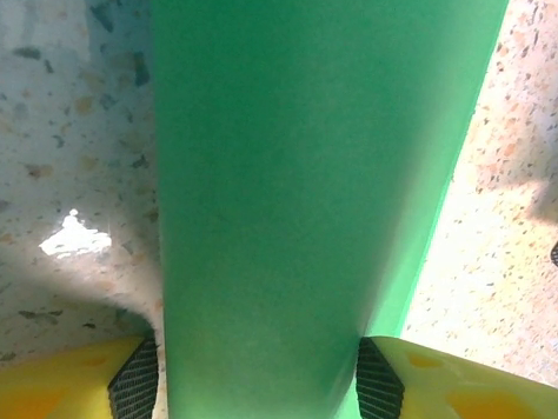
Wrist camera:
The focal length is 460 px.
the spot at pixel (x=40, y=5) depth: 5.2 centimeters.
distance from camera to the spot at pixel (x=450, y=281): 15.4 centimeters.
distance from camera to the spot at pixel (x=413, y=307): 14.8 centimeters.
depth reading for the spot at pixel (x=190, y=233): 7.2 centimeters.
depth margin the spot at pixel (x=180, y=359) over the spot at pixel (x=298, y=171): 2.1 centimeters.
